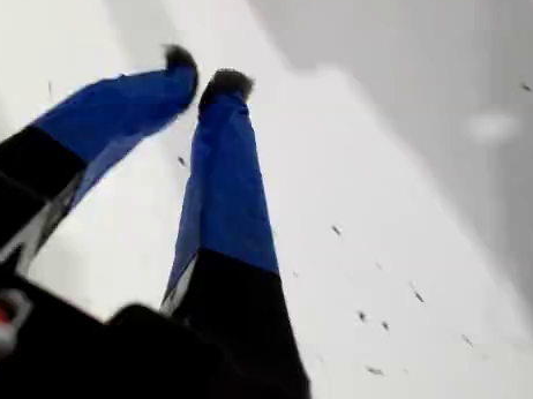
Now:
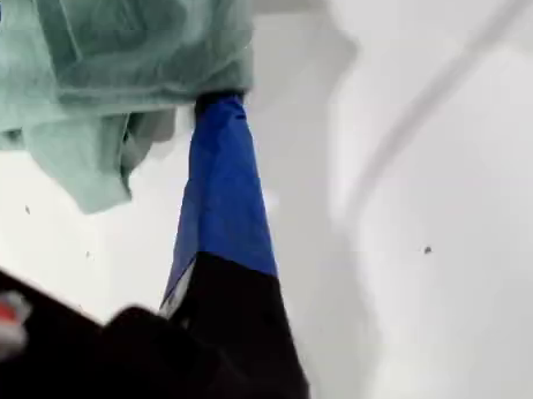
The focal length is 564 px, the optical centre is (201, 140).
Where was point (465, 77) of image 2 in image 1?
out of view
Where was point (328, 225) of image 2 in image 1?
out of view
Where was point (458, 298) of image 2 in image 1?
out of view
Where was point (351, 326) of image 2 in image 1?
out of view
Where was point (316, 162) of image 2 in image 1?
out of view
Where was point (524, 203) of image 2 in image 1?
out of view
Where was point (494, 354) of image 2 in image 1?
out of view
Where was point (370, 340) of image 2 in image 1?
out of view
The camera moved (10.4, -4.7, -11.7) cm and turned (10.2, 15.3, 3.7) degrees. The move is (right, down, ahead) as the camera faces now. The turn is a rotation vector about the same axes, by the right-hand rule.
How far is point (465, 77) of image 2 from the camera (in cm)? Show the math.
In image 1: out of view, so can't triangulate
Depth ≈ 22.6 cm
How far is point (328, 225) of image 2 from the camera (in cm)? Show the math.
In image 1: out of view, so can't triangulate
Depth ≈ 26.8 cm
